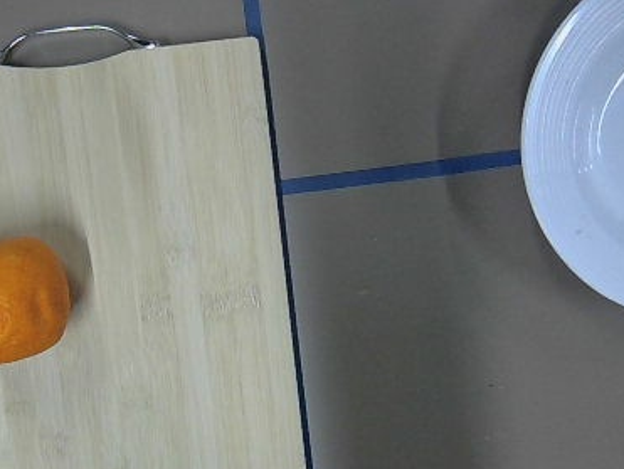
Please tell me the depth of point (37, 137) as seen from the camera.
Its depth is about 46.8 cm.
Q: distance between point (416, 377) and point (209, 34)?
Estimated: 25.7 cm.
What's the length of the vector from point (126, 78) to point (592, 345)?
Looks like 34.3 cm.
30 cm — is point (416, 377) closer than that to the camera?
No.
